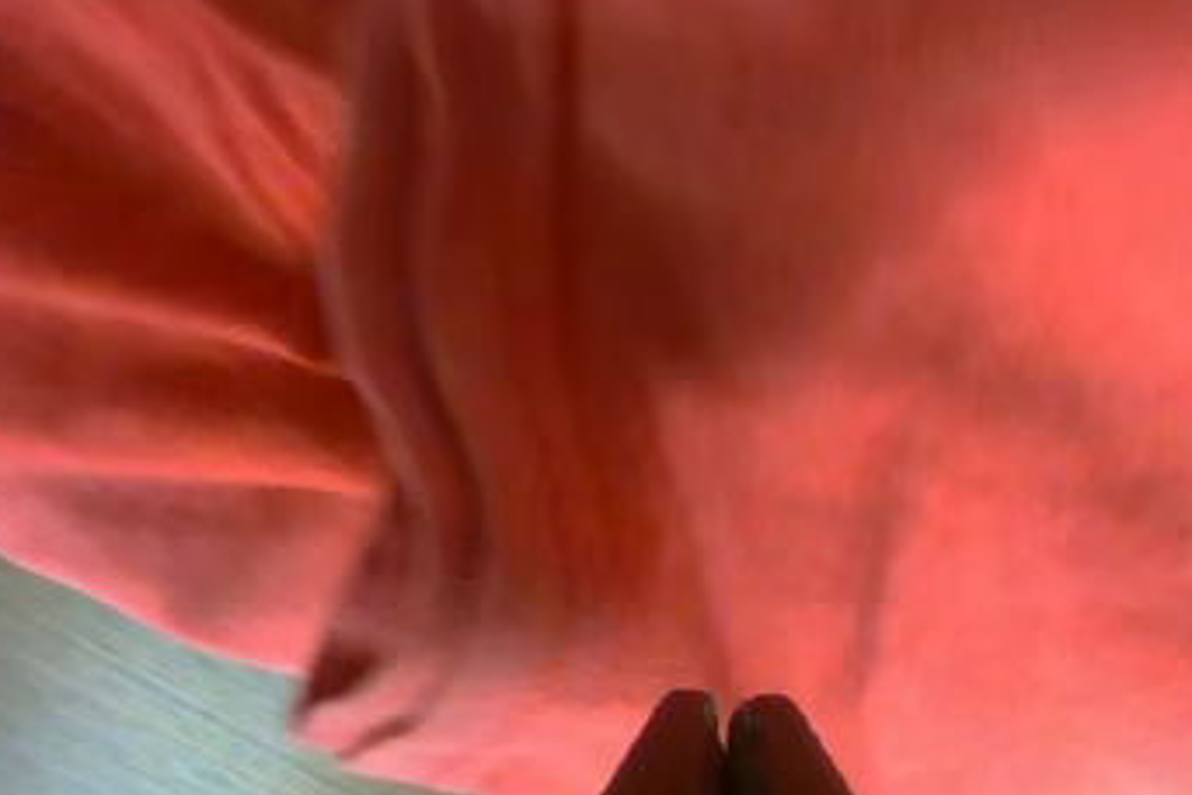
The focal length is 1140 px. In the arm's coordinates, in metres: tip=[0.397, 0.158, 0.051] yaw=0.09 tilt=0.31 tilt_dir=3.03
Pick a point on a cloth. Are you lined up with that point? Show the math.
Cloth: pixel (1029, 291)
Spot straight below the gripper: (820, 531)
Gap right in the image ~ 0.020 m
Gap up in the image ~ 0.031 m
Image right, in the arm's axes = (cos(yaw), sin(yaw)) = (cos(0.09), sin(0.09)) = (0.996, 0.090)
Image up, in the arm's axes = (-sin(yaw), cos(yaw)) = (-0.090, 0.996)
Move = gap right * image right + gap up * image up = 0.020 * (0.996, 0.090) + 0.031 * (-0.090, 0.996) = (0.017, 0.033) m
New position = tip + move = (0.397, 0.158) + (0.017, 0.033) = (0.414, 0.191) m
Distance to move = sqrt(0.017**2 + 0.033**2) = 0.037 m
Lined up (within 0.02 m)? 0.037 >= 0.02, so no
